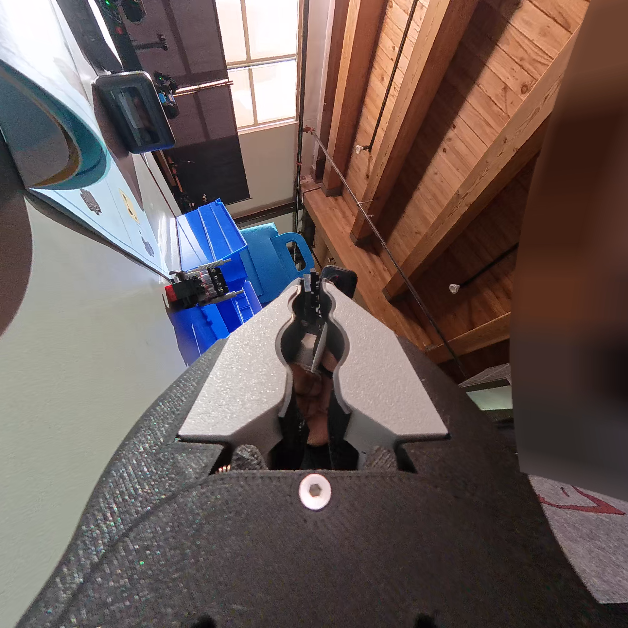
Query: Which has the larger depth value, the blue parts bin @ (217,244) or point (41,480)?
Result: the blue parts bin @ (217,244)
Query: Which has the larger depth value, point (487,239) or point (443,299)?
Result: point (443,299)
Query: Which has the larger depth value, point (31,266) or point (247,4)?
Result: point (247,4)
